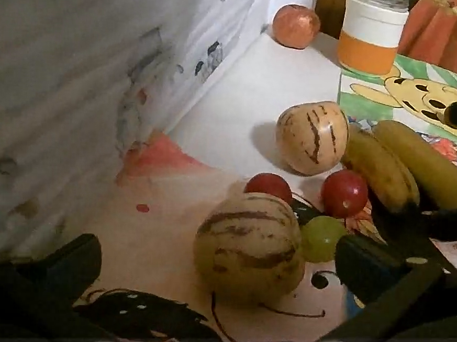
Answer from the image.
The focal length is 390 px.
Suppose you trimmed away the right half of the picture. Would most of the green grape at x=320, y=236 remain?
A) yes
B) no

B)

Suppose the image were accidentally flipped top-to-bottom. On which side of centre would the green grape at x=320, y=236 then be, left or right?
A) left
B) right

B)

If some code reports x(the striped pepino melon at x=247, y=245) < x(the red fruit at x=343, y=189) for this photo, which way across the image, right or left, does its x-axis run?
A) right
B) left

A)

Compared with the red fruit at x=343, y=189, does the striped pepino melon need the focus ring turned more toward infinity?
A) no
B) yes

A)

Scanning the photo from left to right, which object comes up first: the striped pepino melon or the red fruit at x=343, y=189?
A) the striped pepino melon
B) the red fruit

A)

